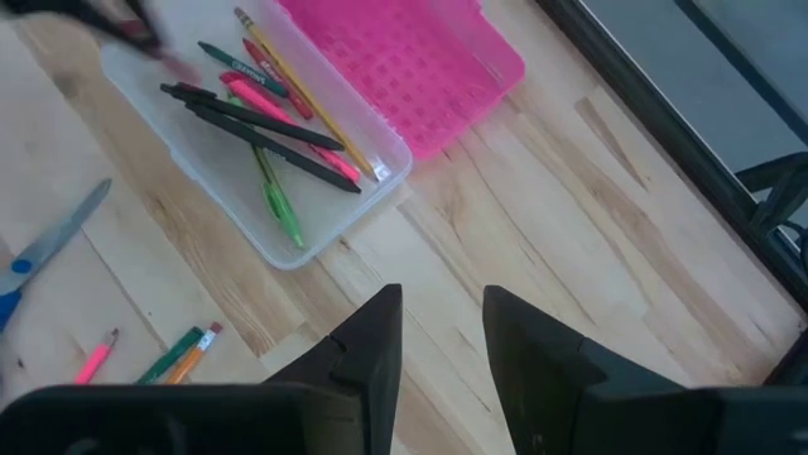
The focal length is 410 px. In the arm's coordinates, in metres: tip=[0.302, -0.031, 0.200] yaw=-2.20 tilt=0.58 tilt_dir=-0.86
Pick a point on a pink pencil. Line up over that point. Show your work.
Pink pencil: at (102, 351)
Where the gripper would land: (378, 310)
Gap right in the picture ≈ -0.192 m
Gap up in the picture ≈ -0.031 m
Picture right, in the arm's axes = (cos(yaw), sin(yaw)) = (cos(-2.20), sin(-2.20)) = (-0.589, -0.808)
Picture up, in the arm's axes = (-sin(yaw), cos(yaw)) = (0.808, -0.589)
Move = gap right × picture right + gap up × picture up = -0.192 × (-0.589, -0.808) + (-0.031) × (0.808, -0.589) = (0.088, 0.173) m
New position = tip + move = (0.302, -0.031) + (0.088, 0.173) = (0.390, 0.142) m
Distance to move = √(0.088² + 0.173²) = 0.194 m
Lined up already (within 0.02 m)? 0.194 ≥ 0.02, so no
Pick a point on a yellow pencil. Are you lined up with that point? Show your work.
Yellow pencil: at (357, 157)
Where the gripper would land: (378, 310)
Gap right in the picture ≈ -0.019 m
Gap up in the picture ≈ 0.121 m
Picture right, in the arm's axes = (cos(yaw), sin(yaw)) = (cos(-2.20), sin(-2.20)) = (-0.589, -0.808)
Picture up, in the arm's axes = (-sin(yaw), cos(yaw)) = (0.808, -0.589)
Move = gap right × picture right + gap up × picture up = -0.019 × (-0.589, -0.808) + 0.121 × (0.808, -0.589) = (0.109, -0.056) m
New position = tip + move = (0.302, -0.031) + (0.109, -0.056) = (0.411, -0.087) m
Distance to move = √(0.109² + (-0.056)²) = 0.123 m
Lined up (within 0.02 m)? 0.123 ≥ 0.02, so no
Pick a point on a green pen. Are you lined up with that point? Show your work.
Green pen: at (275, 200)
Where the gripper would land: (378, 310)
Gap right in the picture ≈ -0.080 m
Gap up in the picture ≈ 0.081 m
Picture right, in the arm's axes = (cos(yaw), sin(yaw)) = (cos(-2.20), sin(-2.20)) = (-0.589, -0.808)
Picture up, in the arm's axes = (-sin(yaw), cos(yaw)) = (0.808, -0.589)
Move = gap right × picture right + gap up × picture up = -0.080 × (-0.589, -0.808) + 0.081 × (0.808, -0.589) = (0.113, 0.017) m
New position = tip + move = (0.302, -0.031) + (0.113, 0.017) = (0.415, -0.014) m
Distance to move = √(0.113² + 0.017²) = 0.114 m
Lined up (within 0.02 m)? 0.114 ≥ 0.02, so no
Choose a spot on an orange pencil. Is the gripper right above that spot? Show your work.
Orange pencil: at (183, 368)
Where the gripper would land: (378, 310)
Gap right in the picture ≈ -0.138 m
Gap up in the picture ≈ -0.042 m
Picture right, in the arm's axes = (cos(yaw), sin(yaw)) = (cos(-2.20), sin(-2.20)) = (-0.589, -0.808)
Picture up, in the arm's axes = (-sin(yaw), cos(yaw)) = (0.808, -0.589)
Move = gap right × picture right + gap up × picture up = -0.138 × (-0.589, -0.808) + (-0.042) × (0.808, -0.589) = (0.047, 0.136) m
New position = tip + move = (0.302, -0.031) + (0.047, 0.136) = (0.349, 0.105) m
Distance to move = √(0.047² + 0.136²) = 0.144 m
Lined up (within 0.02 m)? 0.144 ≥ 0.02, so no
